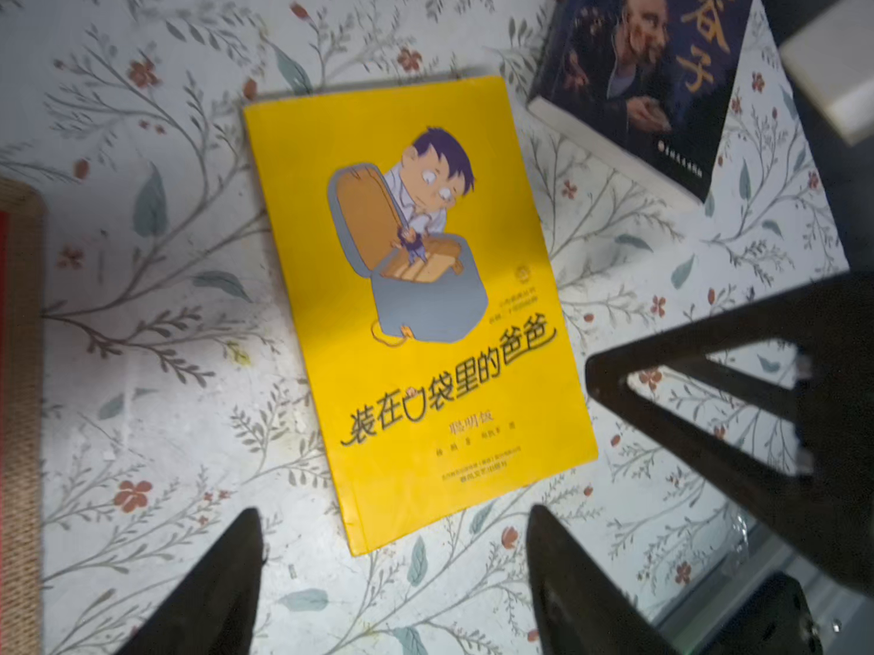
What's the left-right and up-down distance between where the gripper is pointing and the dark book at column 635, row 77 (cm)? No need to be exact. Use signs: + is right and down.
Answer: [16, -10]
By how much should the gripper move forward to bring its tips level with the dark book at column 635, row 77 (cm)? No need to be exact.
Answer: 23
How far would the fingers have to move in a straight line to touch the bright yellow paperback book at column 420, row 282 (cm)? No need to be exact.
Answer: 13
